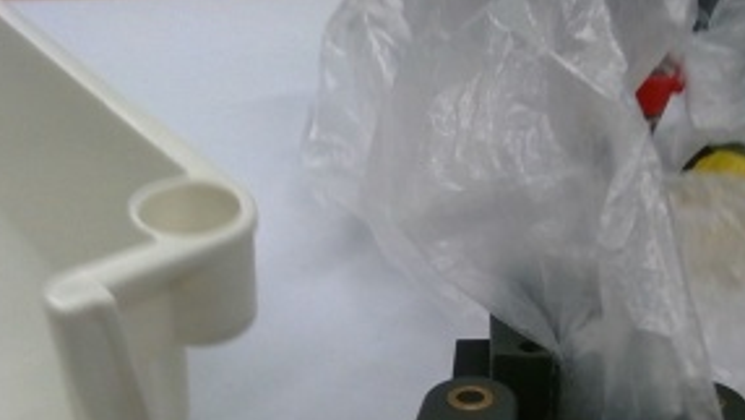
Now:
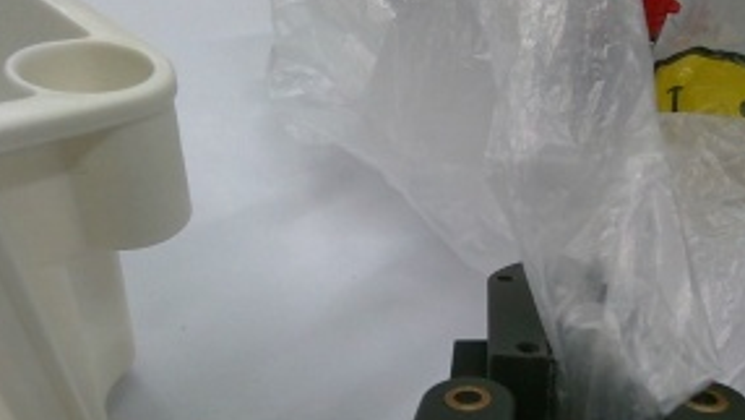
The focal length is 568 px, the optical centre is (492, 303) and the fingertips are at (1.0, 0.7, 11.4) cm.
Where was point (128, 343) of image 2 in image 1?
[186, 405]
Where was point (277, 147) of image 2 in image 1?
[307, 206]
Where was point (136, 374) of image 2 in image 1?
out of view
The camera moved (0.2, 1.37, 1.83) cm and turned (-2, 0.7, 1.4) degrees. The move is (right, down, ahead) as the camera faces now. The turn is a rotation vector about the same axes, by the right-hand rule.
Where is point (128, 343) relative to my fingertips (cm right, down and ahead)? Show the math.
Same point in image 1: (186, 405)
Lens distortion: small
Without the rotation = (186, 405) rotated by (2, -0.7, -1.4) degrees = (181, 393)
Disparity in x = 181 - 128 = 53 px
Pixels from centre = 181 - 492 = -311 px
Depth = (focal length · move right - pixels from centre · move ahead) / disparity = (568 · 0.2 - (-311) · 1.83) / 53 = (113.6 - (-569.13)) / 53 = 682.73 / 53 = 12.9 cm
Right of the camera = (x - centre x) · depth / focal length = (128 - 492) · 12.9 / 568 = -8.3 cm
Down from the camera = (y - centre y) · depth / focal length = (343 - 303) · 12.9 / 568 = 0.9 cm
From the fingertips = (right, down, depth) - fingertips = (-8.3, 0.9, 12.9) - (1.0, 0.7, 11.4) = (-9.3, 0.2, 1.5) cm
Would the fingertips close on that exact spot? no
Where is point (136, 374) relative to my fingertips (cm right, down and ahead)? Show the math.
Same point in image 1: out of view, so can't triangulate
Depth by eye ≈ 13.7 cm
Right of the camera = (x - centre x) · depth / focal length = (136 - 492) · 13.7 / 568 = -8.6 cm
Down from the camera = (y - centre y) · depth / focal length = (374 - 303) · 13.7 / 568 = 1.7 cm
From the fingertips = (right, down, depth) - fingertips = (-8.6, 1.7, 13.7) - (1.0, 0.7, 11.4) = (-9.6, 1.0, 2.3) cm
Would the fingertips close on that exact spot? no
